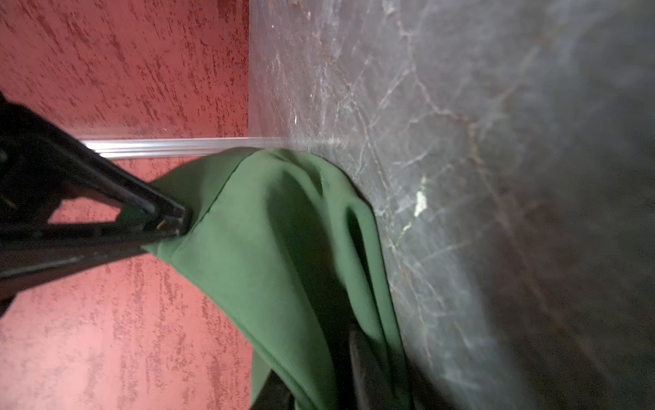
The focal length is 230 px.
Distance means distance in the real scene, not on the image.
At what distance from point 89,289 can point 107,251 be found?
0.544 m

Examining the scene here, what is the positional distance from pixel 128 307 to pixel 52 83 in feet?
1.401

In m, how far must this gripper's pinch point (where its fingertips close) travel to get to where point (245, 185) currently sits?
0.075

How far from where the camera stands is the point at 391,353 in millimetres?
85

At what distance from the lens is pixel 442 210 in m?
0.063

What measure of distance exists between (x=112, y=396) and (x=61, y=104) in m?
0.539

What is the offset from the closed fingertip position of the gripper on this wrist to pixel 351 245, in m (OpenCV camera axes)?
(0.011, -0.034, 0.002)

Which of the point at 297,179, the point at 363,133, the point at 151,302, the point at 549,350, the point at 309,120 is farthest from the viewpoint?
the point at 151,302

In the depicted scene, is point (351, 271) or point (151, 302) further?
point (151, 302)

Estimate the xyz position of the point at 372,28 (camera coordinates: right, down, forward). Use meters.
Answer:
(0.017, -0.059, 0.083)

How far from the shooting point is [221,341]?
48.9cm

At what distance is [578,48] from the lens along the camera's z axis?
36 mm

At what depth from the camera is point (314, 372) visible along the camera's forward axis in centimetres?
7.1

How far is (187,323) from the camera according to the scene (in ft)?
1.589

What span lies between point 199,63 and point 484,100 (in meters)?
0.574

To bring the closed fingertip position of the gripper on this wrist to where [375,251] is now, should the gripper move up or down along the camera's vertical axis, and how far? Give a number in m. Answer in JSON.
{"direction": "up", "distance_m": 0.032}

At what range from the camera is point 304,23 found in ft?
0.477

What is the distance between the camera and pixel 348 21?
9.7 cm

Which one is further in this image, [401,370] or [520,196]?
[401,370]

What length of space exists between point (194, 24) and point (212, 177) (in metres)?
0.441

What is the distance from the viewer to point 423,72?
6.4 cm

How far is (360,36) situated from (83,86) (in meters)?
0.629

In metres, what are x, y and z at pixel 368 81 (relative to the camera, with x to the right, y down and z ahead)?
(0.017, -0.044, 0.088)

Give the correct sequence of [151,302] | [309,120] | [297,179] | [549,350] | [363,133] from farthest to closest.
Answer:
[151,302] > [309,120] > [297,179] > [363,133] > [549,350]

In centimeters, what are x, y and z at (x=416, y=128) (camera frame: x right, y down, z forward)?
(2.7, -2.1, 6.8)

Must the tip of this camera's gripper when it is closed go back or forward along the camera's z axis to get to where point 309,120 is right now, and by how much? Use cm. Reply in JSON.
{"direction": "forward", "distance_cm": 6.0}
